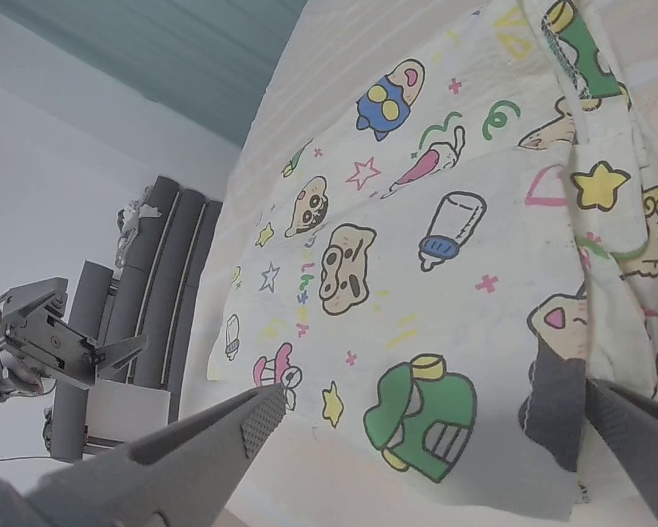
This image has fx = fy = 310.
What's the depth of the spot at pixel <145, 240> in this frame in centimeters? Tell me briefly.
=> Around 177.5 centimetres.
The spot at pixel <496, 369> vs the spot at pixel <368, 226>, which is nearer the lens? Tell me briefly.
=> Pretty sure it's the spot at pixel <496, 369>.
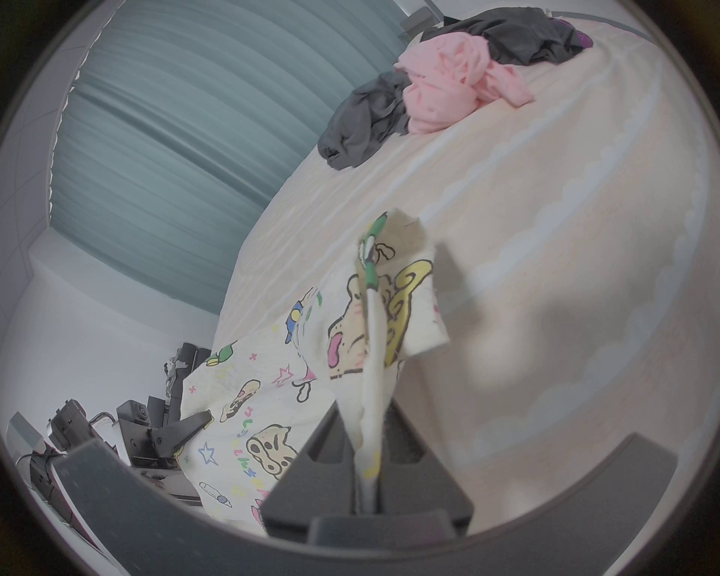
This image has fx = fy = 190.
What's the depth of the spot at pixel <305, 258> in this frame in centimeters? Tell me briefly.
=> Around 29.9 centimetres.
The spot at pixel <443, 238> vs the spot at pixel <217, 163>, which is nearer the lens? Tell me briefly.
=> Pretty sure it's the spot at pixel <443, 238>.
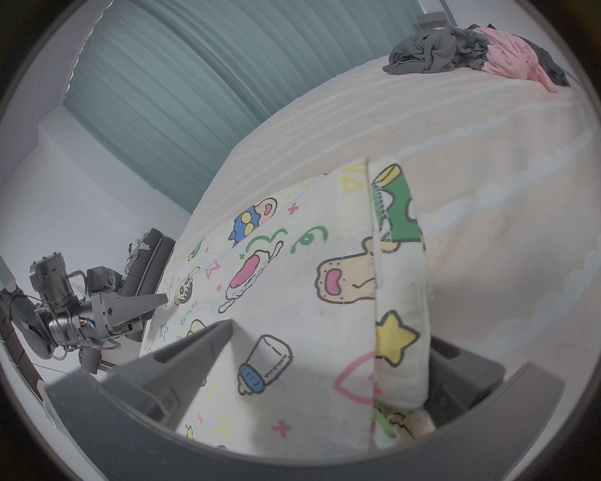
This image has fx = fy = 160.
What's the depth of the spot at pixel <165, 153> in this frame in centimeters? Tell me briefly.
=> Around 127.9 centimetres.
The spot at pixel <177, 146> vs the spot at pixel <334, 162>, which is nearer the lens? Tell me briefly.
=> Pretty sure it's the spot at pixel <334, 162>.
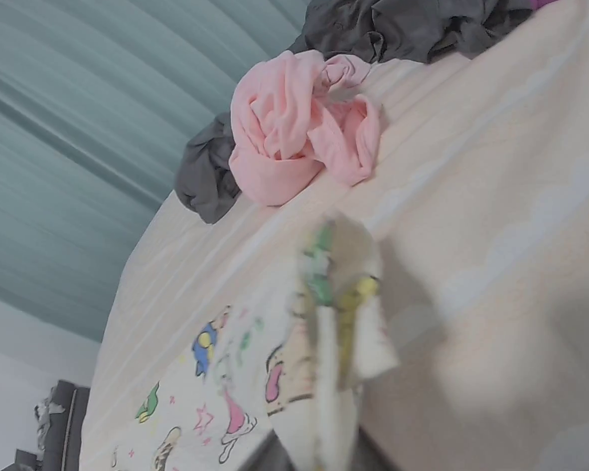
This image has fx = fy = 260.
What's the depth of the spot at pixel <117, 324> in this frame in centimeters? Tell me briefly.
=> Around 69.9 centimetres.
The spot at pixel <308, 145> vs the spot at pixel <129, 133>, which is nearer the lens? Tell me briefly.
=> Pretty sure it's the spot at pixel <308, 145>.
